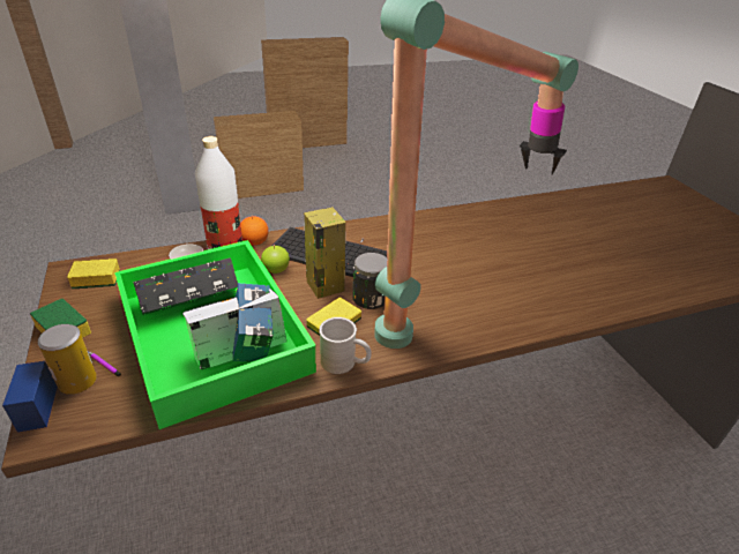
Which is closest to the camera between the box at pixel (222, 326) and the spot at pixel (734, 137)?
the box at pixel (222, 326)
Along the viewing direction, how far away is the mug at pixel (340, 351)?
1.01 m
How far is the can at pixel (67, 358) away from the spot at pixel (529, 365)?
1.73 m
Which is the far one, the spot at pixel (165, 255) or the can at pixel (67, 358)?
the spot at pixel (165, 255)
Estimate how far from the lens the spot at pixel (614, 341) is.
2.25 m
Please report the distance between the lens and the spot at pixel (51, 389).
0.96 m
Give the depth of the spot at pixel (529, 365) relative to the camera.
2.16 m
